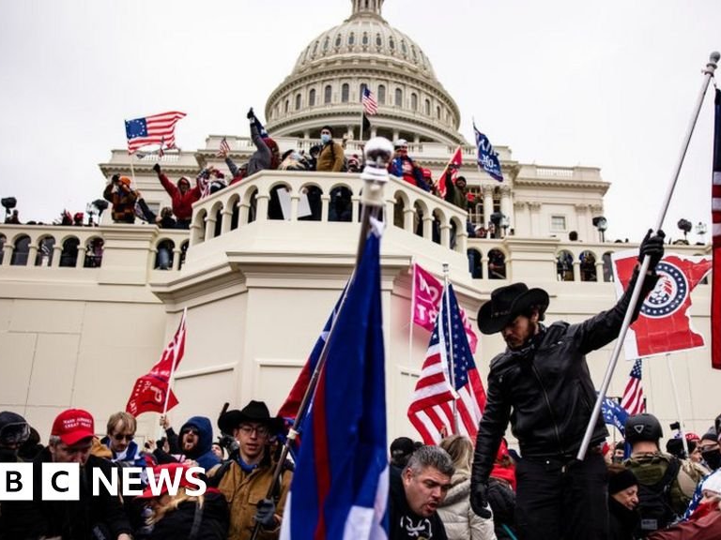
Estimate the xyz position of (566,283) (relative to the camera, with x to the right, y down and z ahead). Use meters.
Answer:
(4.19, 0.28, 13.47)

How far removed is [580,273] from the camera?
13.9m

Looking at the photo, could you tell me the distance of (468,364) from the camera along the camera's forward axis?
347 inches

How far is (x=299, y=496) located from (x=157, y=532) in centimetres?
167

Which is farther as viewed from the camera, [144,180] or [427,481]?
[144,180]

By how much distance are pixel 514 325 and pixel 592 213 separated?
58.6m

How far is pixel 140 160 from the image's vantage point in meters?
59.4

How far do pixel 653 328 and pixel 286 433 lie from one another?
7425 millimetres

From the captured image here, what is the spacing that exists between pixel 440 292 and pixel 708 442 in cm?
550

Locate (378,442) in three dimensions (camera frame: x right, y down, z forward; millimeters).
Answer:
(74, 681, 2665)

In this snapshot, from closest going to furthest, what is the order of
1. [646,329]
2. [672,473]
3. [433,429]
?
[672,473], [433,429], [646,329]

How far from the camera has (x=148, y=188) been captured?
190 ft

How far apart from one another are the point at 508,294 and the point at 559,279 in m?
9.98

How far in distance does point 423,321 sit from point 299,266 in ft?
7.13

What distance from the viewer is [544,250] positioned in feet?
44.4

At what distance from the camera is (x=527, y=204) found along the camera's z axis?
58.8 metres

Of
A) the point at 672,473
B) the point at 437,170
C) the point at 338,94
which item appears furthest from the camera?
the point at 338,94

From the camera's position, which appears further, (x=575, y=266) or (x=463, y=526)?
(x=575, y=266)

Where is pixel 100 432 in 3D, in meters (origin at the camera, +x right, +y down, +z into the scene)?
(-4.53, 2.85, 12.15)

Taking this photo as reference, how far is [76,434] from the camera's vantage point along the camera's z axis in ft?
13.5

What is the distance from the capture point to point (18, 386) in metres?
12.4

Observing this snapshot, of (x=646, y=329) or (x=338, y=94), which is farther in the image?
(x=338, y=94)

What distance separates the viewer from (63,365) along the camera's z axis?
12561 millimetres
